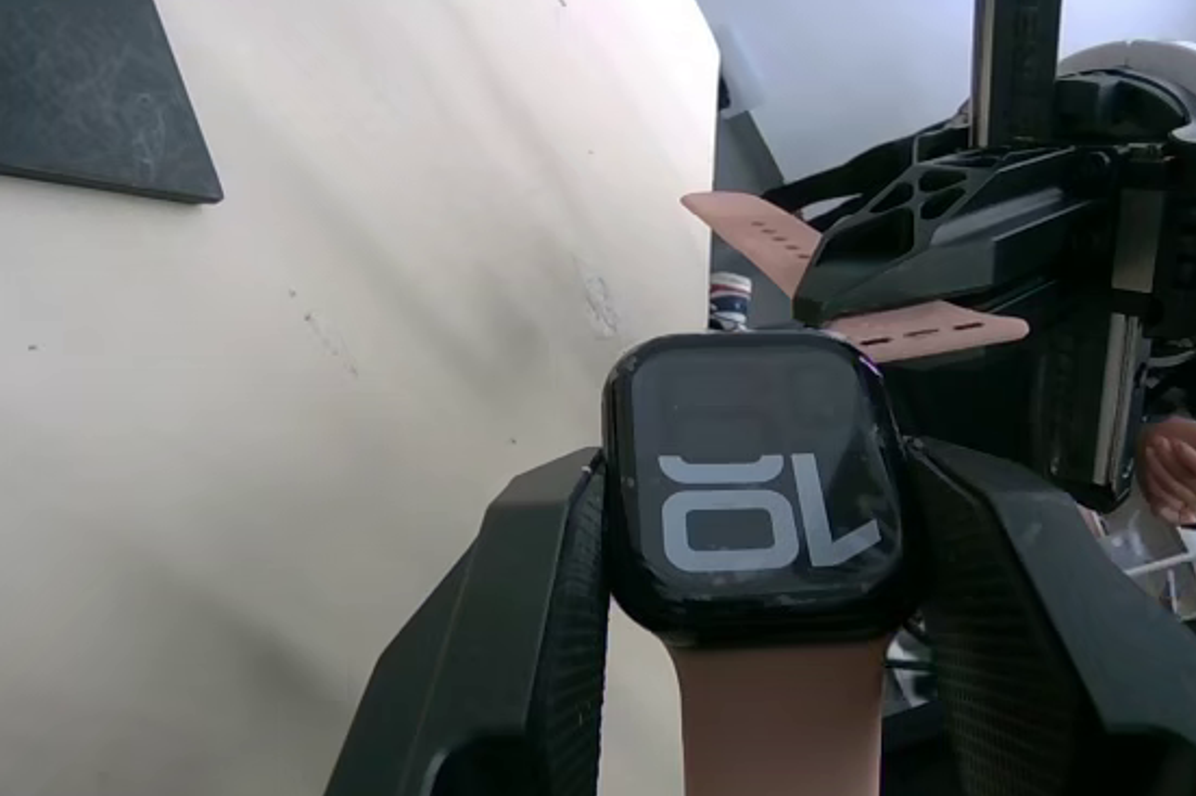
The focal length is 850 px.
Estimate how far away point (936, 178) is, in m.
0.133
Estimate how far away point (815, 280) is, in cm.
12.3
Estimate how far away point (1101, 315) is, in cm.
15.9
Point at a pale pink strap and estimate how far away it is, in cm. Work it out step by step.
Pixel: (778, 723)
Edge pixels: (685, 782), (878, 774)
Size in pixels = √((878 − 685)² + (782 − 774)²) = 193 px
Actual size ≈ 2.1 cm
Depth = focal length × actual size / size in pixels = 850 × 2.1 / 193 = 9.2 cm
